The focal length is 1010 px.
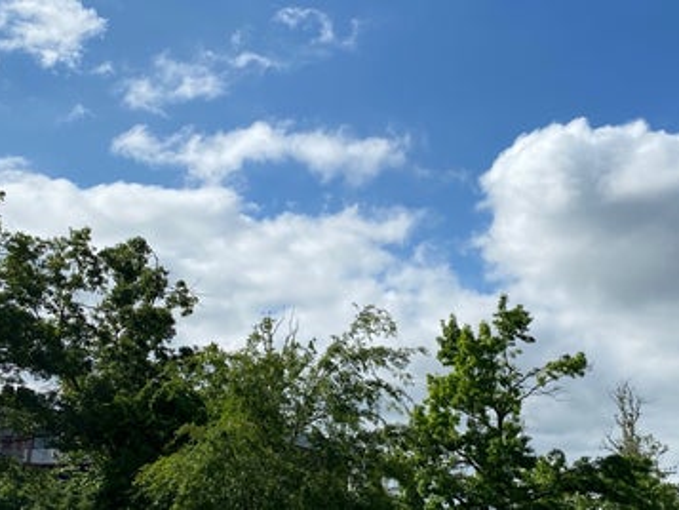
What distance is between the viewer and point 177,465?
26198 mm

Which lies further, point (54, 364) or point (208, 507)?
point (54, 364)

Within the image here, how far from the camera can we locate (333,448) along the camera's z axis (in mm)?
26614

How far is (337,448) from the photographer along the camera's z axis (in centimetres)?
2660

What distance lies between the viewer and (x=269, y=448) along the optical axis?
25917 mm

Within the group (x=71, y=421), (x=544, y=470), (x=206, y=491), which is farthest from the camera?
(x=71, y=421)

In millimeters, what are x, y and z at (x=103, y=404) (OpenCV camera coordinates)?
(-8963, 5678, 38685)

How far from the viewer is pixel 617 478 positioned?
106 ft

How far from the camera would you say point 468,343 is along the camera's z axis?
3298cm

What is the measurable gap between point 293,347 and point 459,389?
711 cm

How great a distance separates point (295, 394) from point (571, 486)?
34.0 ft

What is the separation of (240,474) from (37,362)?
1512 centimetres

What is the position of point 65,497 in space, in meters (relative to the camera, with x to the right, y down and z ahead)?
(-10.91, 9.66, 40.55)

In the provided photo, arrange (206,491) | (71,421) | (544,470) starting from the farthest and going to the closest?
(71,421) → (544,470) → (206,491)

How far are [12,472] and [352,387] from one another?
55.9ft

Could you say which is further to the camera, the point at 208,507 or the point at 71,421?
the point at 71,421

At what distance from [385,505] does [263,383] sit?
4498mm

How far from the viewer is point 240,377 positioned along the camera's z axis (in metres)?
27.1

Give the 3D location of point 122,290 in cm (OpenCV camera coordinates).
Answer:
(-901, 146, 4228)

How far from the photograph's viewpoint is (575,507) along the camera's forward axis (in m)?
35.5

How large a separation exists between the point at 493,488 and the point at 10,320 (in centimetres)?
1830

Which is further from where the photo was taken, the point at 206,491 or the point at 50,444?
the point at 50,444

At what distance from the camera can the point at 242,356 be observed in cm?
2769
